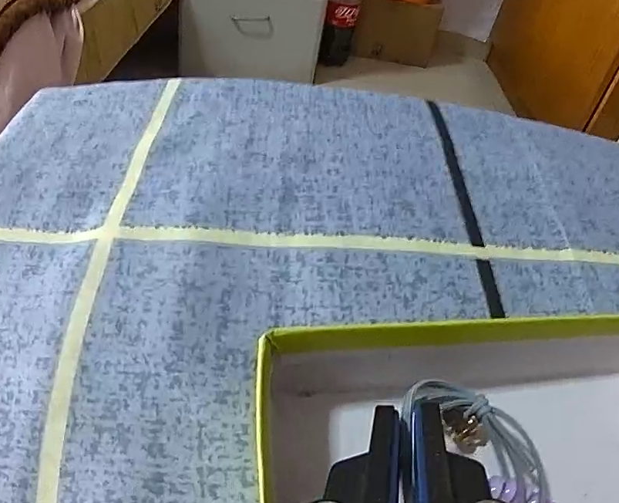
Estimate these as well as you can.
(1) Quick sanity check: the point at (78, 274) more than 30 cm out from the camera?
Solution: No.
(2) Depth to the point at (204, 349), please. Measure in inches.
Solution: 6.0 in.
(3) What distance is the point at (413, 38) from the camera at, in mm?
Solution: 1386 mm.
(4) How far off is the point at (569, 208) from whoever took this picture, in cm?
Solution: 22.3 cm.
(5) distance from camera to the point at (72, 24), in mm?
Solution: 636 mm.
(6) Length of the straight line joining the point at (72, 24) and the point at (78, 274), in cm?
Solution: 67.4 cm.
